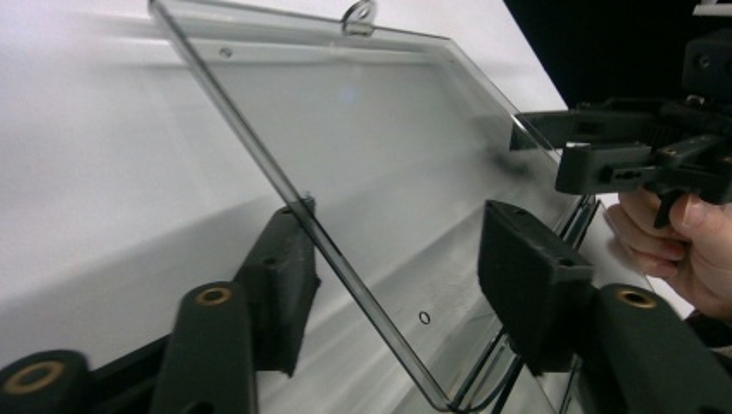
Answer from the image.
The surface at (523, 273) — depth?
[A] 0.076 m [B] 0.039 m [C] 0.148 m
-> [A]
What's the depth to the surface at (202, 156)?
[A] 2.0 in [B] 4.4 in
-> [B]
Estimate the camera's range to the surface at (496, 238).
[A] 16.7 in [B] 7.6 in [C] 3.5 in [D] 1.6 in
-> [C]
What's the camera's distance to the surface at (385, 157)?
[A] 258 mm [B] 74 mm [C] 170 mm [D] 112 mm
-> [C]
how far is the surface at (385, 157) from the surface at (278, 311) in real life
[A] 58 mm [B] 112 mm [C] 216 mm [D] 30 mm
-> [B]
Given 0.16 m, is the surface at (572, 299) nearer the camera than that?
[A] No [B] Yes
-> [B]
